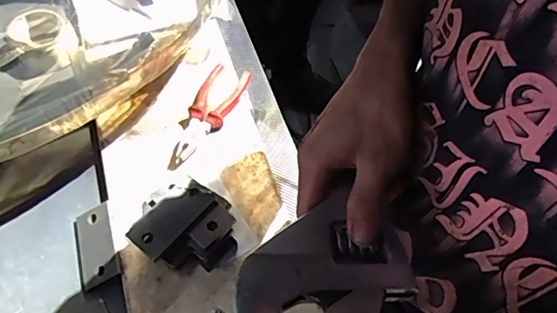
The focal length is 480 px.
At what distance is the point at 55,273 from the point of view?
620 millimetres

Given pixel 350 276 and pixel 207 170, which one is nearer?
pixel 350 276

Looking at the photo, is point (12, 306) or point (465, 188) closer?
point (465, 188)

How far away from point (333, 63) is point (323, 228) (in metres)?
1.622

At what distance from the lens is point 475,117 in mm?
278

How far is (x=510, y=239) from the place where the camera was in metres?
0.285

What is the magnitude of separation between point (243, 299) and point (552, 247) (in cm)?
18.1

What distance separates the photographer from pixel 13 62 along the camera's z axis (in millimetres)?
485

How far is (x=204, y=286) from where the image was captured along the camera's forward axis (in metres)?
0.587

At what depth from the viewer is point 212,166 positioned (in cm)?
66.7

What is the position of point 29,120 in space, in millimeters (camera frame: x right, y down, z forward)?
(-273, -42, 563)

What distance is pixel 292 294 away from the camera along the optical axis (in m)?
0.293

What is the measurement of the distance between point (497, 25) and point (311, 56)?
64.07 inches

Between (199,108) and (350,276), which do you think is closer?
(350,276)

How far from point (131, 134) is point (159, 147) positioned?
4.7cm

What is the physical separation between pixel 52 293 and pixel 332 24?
1.575 meters

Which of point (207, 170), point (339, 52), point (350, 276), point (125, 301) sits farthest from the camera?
point (339, 52)

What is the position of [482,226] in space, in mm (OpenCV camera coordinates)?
(133, 46, 303)

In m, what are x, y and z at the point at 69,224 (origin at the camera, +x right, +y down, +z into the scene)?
(-0.262, 0.085, 0.647)

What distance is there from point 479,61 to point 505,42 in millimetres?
26

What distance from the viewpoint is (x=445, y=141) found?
0.311m

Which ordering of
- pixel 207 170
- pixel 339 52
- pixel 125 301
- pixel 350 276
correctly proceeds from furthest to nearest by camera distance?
pixel 339 52 > pixel 207 170 > pixel 125 301 > pixel 350 276

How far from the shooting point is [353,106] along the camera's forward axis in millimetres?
323
